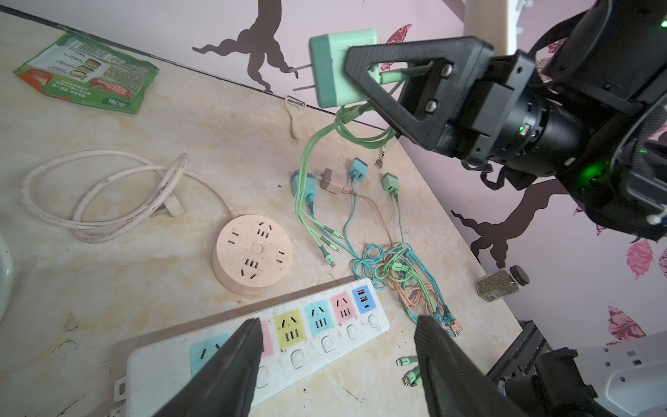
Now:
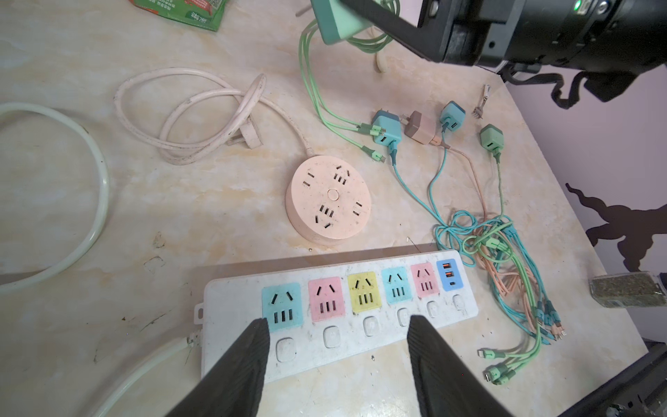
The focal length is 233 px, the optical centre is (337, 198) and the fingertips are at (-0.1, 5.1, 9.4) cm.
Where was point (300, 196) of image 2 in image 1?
[225, 254]
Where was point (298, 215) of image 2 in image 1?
[224, 272]
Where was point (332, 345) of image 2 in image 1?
[262, 385]
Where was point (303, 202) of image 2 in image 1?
[229, 259]
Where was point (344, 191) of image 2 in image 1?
[267, 244]
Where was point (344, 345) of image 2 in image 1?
[273, 382]
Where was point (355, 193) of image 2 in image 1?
[277, 244]
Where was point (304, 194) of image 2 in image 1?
[229, 252]
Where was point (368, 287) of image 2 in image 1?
[293, 324]
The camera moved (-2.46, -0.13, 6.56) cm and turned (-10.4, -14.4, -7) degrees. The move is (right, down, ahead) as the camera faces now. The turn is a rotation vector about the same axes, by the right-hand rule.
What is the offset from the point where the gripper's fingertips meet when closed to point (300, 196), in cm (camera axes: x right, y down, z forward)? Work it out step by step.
Match in image 1: (225, 254)
Lens distortion: small, but non-square pixels can throw off triangulation
Depth by eye ~ 25.6 cm
Right of the camera = (x - centre x) * depth / focal length = (300 - 337) * 25.6 / 233 = -4.1 cm
Down from the camera = (y - centre y) * depth / focal length = (196 - 198) * 25.6 / 233 = -0.2 cm
From the fingertips = (right, down, depth) - fingertips = (-4.1, -0.2, 25.6) - (-0.1, 5.1, 9.4) = (-4.0, -5.3, 16.2) cm
Between the fingers? no
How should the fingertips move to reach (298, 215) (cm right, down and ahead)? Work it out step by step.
Match in image 1: (224, 272)
Lens distortion: small
Corrected for the turn = (224, 272) rotated by (10.4, 14.4, 7) degrees = (288, 214)
Disparity in x = 288 - 298 = -10 px
Pixels from centre = 288 - 337 = -49 px
Depth = (focal length * move right - pixels from centre * move ahead) / disparity = (233 * (-2.46) - (-49) * 6.56) / (-10) = (-573.18 - (-321.44)) / (-10) = -251.74 / (-10) = 25.2 cm
Right of the camera = (x - centre x) * depth / focal length = (298 - 337) * 25.2 / 233 = -4.2 cm
Down from the camera = (y - centre y) * depth / focal length = (215 - 198) * 25.2 / 233 = 1.8 cm
From the fingertips = (right, down, depth) - fingertips = (-4.2, 1.8, 25.2) - (-0.1, 5.1, 9.4) = (-4.1, -3.3, 15.8) cm
Between the fingers? no
